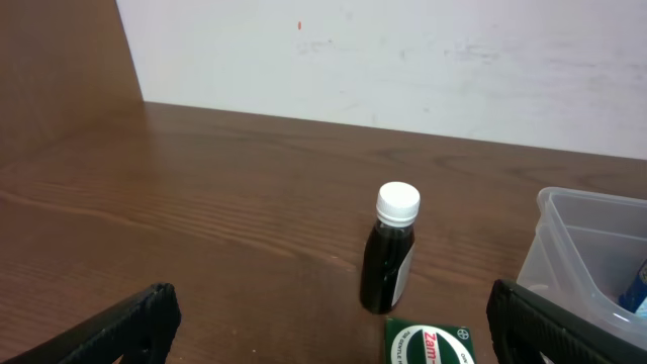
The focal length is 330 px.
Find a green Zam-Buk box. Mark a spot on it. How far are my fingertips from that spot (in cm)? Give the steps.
Where the fingertips would meet: pixel (323, 299), depth ≈ 9.5 cm
Green Zam-Buk box: pixel (419, 344), depth ≈ 22.8 cm
Forward = object depth − fingertip depth = 22.8 − 9.5 = 13.3 cm
Right of the fingertips ≈ 6.5 cm
Down from the fingertips ≈ 7.9 cm
Distance = √(forward² + right² + down²) = √(13.3² + 6.5² + 7.9²) = 16.8 cm
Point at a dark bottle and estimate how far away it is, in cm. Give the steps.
Pixel: (389, 244)
Edge pixels: (367, 243), (412, 252)
Size in pixels = √((412 − 367)² + (252 − 243)²) = 46 px
True size ≈ 3.4 cm
Distance from the camera = focal length × true size ÷ size in pixels = 330 × 3.4 ÷ 46 = 24.4 cm
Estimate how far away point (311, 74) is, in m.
0.591
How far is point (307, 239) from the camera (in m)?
0.357
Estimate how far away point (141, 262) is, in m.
0.321
